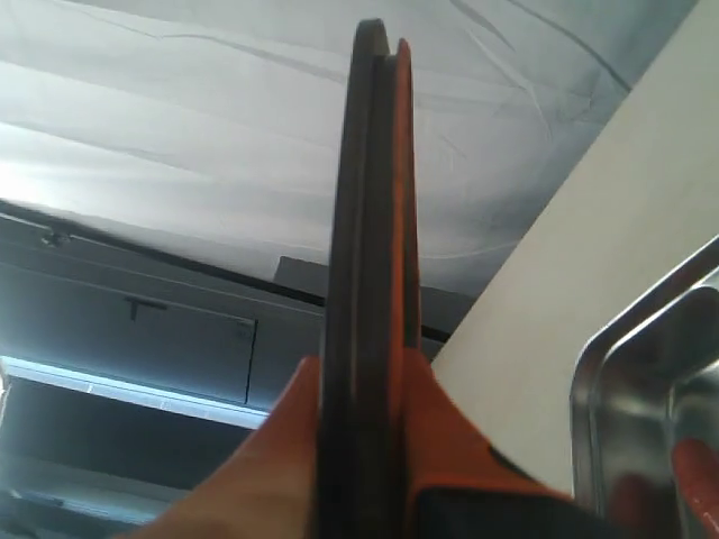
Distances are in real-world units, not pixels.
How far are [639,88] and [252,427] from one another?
2.319 metres

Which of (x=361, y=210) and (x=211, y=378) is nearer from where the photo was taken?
(x=361, y=210)

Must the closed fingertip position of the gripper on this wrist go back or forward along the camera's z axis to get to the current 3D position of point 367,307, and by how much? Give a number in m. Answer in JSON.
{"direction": "back", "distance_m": 0.034}

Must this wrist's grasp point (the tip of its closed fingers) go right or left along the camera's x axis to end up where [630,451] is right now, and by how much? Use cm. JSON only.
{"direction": "right", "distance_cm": 17.0}

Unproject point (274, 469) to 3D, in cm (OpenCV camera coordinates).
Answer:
(-1.1, 3.0, 7.5)

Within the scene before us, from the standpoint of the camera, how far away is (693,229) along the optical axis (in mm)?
394

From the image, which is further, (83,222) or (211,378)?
(211,378)

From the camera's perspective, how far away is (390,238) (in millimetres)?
93

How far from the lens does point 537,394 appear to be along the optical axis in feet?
1.879

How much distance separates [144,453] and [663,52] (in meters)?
2.801

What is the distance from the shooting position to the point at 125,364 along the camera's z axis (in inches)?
88.97

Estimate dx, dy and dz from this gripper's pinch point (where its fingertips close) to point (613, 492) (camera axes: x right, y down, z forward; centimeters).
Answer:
(15.1, 11.3, 21.3)

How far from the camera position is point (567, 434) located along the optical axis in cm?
48.4

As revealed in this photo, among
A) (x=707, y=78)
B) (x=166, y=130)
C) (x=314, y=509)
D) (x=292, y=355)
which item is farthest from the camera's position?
(x=292, y=355)

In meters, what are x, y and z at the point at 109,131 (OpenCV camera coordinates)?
(-0.365, -0.168, 0.819)

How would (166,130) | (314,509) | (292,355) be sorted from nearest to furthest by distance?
(314,509) → (166,130) → (292,355)

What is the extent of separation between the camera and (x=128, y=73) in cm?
72.6

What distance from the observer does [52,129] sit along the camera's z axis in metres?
0.834

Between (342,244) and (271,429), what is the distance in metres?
0.031

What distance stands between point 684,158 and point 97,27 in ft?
2.122

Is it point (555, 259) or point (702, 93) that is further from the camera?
point (555, 259)

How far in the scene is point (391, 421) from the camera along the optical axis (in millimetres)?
81

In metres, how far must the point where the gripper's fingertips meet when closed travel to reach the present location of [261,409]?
2.494

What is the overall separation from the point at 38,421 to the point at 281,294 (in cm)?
211.1

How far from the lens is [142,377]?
2343 millimetres

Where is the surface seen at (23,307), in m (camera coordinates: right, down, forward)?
(-1.206, 0.218, 2.013)

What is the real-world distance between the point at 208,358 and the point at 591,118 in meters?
1.817
